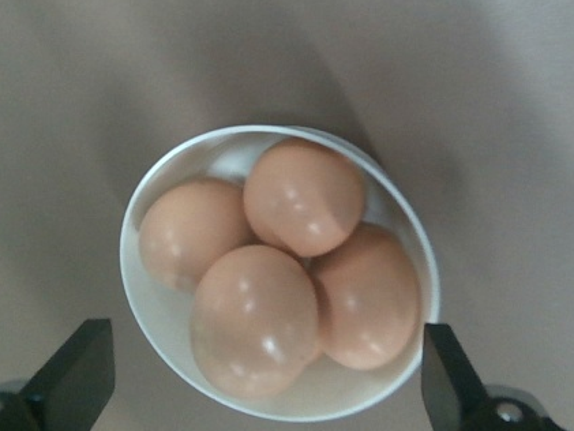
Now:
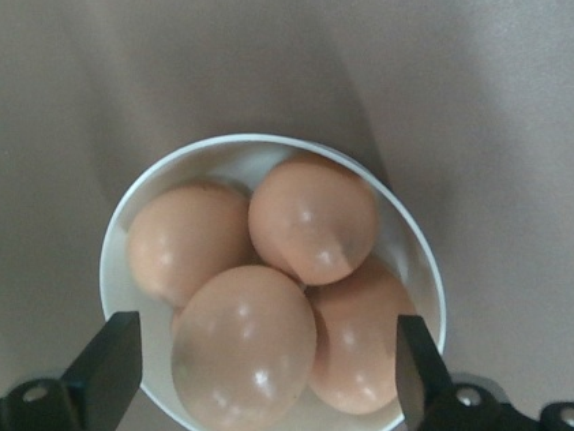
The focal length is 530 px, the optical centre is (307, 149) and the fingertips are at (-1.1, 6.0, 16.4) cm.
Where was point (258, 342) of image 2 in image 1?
[261, 314]
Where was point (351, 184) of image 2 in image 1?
[333, 161]
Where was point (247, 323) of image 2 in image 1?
[249, 299]
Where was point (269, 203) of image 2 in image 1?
[259, 188]
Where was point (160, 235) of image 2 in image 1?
[167, 229]
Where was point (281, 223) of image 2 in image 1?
[271, 204]
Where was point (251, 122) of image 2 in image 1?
[240, 115]
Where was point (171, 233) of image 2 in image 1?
[176, 227]
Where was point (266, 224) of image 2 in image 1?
[258, 206]
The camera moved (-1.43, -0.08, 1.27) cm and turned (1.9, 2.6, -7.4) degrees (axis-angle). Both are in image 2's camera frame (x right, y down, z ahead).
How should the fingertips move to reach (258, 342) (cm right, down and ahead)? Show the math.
In image 1: (261, 314)
Lens distortion: small
With the camera's turn undone = (261, 314) rotated by (-1.9, -2.6, 7.4) degrees = (214, 325)
Shift in x = 214 - 258 = -44 px
Pixels from centre = 214 - 307 = -93 px
Depth = (focal length × move right - pixels from centre × move ahead) / shift = (530 × (-1.43) - (-93) × 1.27) / (-44) = (-757.9 - (-118.11)) / (-44) = -639.79 / (-44) = 14.5 cm
Right of the camera = (x - centre x) × depth / focal length = (258 - 307) × 14.5 / 530 = -1.3 cm
Down from the camera = (y - centre y) × depth / focal length = (342 - 149) × 14.5 / 530 = 5.3 cm
Offset = (right, down, depth) - fingertips = (-1.3, 5.3, 14.5) - (-1.1, 6.0, 16.4) = (-0.2, -0.7, -1.9) cm
Between the fingers? yes
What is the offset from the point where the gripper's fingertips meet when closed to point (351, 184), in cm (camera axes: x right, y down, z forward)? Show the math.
In image 1: (333, 161)
Lens distortion: small
With the camera's turn undone = (333, 161) rotated by (-1.9, -2.6, 7.4) degrees = (306, 180)
Shift in x = 306 - 351 = -45 px
Pixels from centre = 306 - 307 = -1 px
Depth = (focal length × move right - pixels from centre × move ahead) / shift = (530 × (-1.43) - (-1) × 1.27) / (-45) = (-757.9 - (-1.27)) / (-45) = -756.63 / (-45) = 16.8 cm
Right of the camera = (x - centre x) × depth / focal length = (351 - 307) × 16.8 / 530 = 1.4 cm
Down from the camera = (y - centre y) × depth / focal length = (184 - 149) × 16.8 / 530 = 1.1 cm
Offset = (right, down, depth) - fingertips = (1.4, 1.1, 16.8) - (-1.1, 6.0, 16.4) = (2.5, -4.9, 0.4) cm
Between the fingers? no
